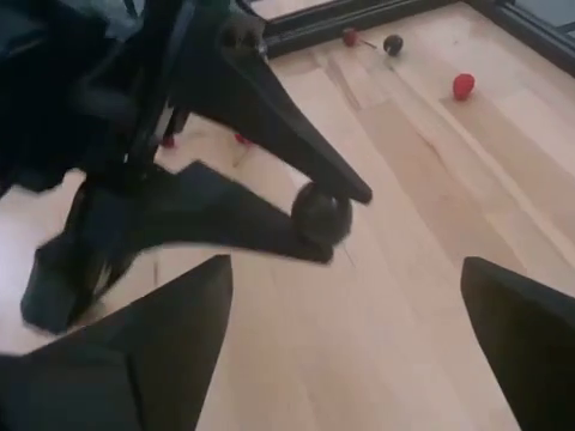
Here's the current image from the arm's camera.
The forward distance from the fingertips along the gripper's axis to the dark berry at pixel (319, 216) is 4.3 cm.
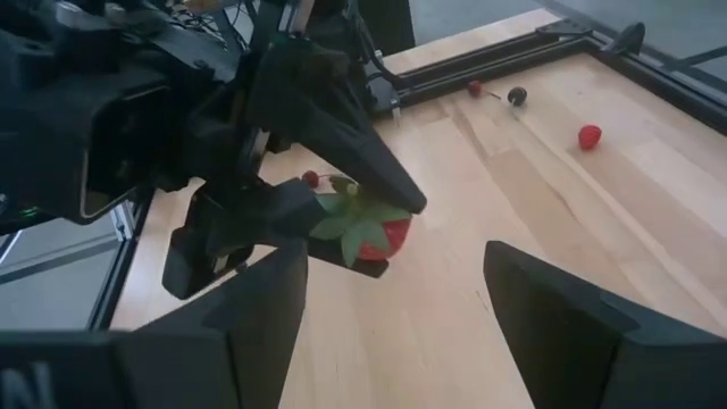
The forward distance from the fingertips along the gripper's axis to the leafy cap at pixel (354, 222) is 5.1 cm.
